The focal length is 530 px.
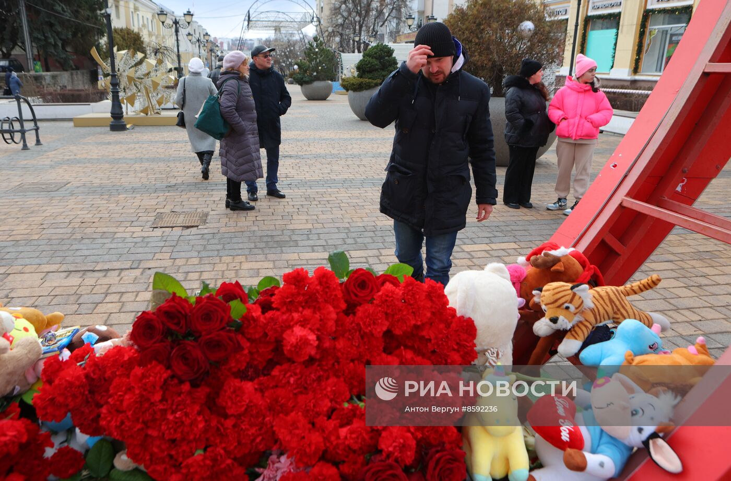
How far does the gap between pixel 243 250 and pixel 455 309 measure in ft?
12.8

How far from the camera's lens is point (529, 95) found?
22.8 ft

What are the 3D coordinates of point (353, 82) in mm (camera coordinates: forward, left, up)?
(16906, 388, 4993)

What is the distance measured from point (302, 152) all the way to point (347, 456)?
34.7ft

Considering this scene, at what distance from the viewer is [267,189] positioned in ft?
26.4

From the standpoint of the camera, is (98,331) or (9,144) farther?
(9,144)

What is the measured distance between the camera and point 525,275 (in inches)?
99.9

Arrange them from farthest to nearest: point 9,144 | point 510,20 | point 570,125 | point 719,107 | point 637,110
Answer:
point 637,110 → point 9,144 → point 510,20 → point 570,125 → point 719,107

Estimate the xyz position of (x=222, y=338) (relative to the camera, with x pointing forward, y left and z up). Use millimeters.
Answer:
(1605, 429, -294)

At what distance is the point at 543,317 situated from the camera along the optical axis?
2.28 m

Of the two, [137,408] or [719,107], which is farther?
[719,107]

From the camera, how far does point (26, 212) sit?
6898mm

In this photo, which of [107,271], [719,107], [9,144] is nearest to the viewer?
[719,107]

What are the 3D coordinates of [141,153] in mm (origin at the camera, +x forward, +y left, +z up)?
(11664, 4899, 1893)

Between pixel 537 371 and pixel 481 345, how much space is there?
0.33 metres

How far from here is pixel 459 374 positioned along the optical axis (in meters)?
1.80

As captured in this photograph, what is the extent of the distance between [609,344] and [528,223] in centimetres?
469

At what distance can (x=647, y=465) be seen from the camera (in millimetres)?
1514

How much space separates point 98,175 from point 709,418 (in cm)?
975

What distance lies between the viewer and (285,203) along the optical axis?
7398mm

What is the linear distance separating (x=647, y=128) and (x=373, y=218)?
4493 millimetres

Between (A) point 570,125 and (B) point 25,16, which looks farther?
(B) point 25,16

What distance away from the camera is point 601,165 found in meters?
10.3
